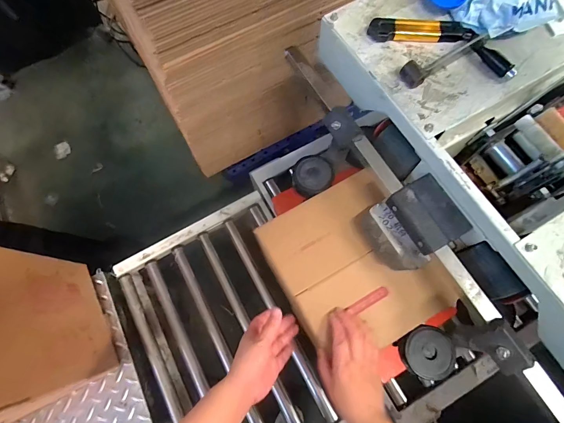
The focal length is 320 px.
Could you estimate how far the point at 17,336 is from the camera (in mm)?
538

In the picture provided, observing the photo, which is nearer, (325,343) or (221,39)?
(325,343)

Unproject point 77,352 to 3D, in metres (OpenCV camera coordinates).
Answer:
(-0.412, 0.284, 0.634)

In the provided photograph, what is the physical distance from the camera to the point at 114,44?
1726 mm

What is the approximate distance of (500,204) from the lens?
0.496 meters

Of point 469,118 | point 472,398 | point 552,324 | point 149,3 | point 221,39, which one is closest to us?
point 552,324

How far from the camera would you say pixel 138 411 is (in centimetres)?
70.1

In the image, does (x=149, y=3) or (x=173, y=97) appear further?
(x=173, y=97)

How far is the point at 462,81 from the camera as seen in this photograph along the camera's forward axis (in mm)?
452

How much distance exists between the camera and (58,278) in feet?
2.187

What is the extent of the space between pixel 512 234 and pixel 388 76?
0.878 feet

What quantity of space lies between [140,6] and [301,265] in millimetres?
573

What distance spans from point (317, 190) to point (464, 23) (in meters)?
0.337

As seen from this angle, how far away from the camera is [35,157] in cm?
148.8

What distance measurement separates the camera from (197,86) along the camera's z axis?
851 millimetres

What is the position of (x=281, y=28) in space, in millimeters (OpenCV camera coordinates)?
(-1, -470, 813)

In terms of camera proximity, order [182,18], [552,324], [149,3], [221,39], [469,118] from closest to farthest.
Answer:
[552,324] → [469,118] → [149,3] → [182,18] → [221,39]

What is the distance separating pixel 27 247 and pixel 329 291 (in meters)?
0.722

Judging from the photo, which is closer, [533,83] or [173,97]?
[533,83]

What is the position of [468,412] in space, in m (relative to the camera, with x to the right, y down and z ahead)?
(0.605, 0.653, 1.024)

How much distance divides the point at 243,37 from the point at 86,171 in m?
1.096

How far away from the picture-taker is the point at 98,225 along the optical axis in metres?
1.307

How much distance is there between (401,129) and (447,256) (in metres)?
0.188
